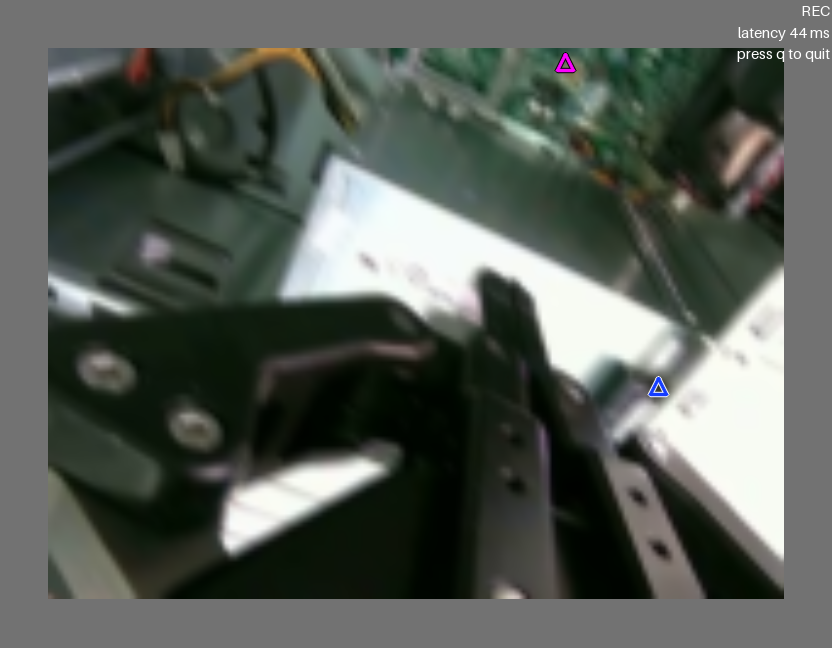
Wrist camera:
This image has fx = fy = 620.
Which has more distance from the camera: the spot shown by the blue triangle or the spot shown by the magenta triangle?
the spot shown by the magenta triangle
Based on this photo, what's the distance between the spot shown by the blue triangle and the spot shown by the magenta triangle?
6.8 inches
